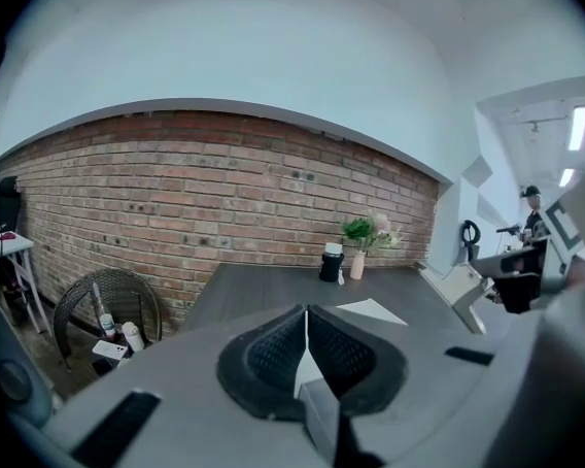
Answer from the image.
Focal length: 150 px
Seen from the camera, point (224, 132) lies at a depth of 594 millimeters.
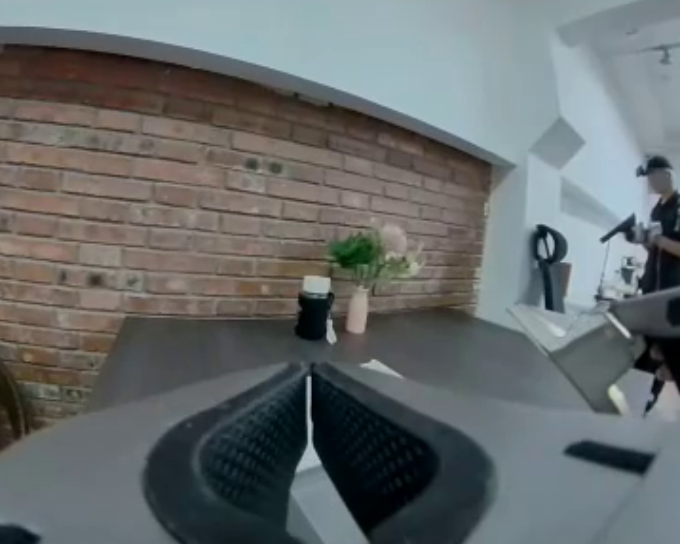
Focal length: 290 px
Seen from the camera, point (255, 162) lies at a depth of 733 millimeters.
